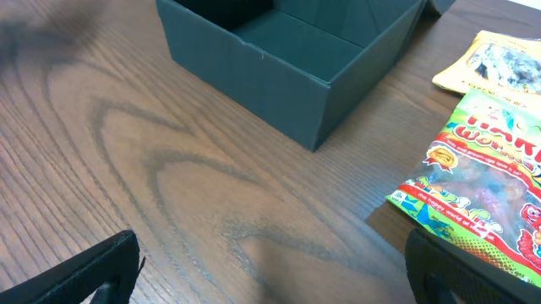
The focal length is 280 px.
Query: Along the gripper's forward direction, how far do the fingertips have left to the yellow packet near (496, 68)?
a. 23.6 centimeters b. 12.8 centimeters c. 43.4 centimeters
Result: a. 23.6 centimeters
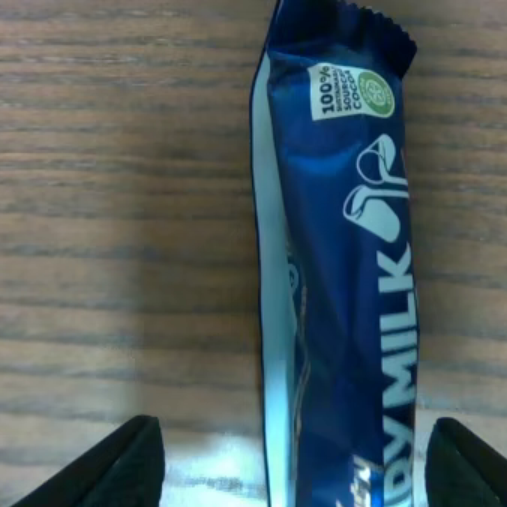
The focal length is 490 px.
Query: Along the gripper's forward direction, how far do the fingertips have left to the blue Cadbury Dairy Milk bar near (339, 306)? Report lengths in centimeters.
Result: 1.2 centimeters
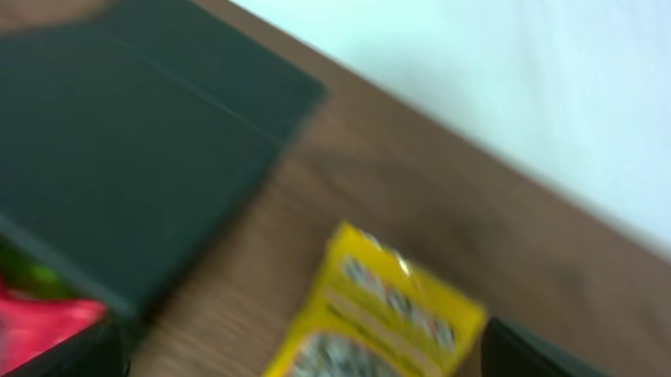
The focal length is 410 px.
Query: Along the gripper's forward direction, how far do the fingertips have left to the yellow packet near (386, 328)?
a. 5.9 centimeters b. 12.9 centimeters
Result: b. 12.9 centimeters
